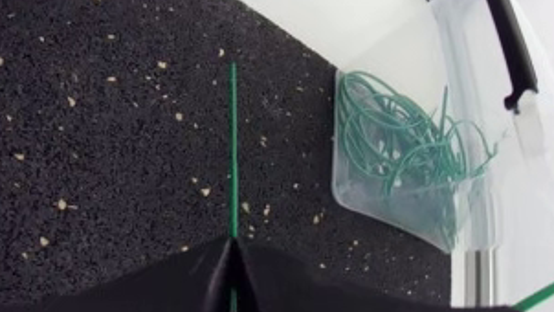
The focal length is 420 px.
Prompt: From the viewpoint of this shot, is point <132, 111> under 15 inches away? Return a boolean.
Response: true

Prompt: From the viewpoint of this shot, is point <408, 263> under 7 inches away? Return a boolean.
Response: false

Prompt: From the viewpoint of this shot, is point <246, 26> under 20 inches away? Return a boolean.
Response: true

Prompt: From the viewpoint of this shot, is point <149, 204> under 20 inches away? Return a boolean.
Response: true

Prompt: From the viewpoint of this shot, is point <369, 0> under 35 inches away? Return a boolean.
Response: true

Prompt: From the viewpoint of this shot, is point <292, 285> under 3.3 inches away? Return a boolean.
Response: true

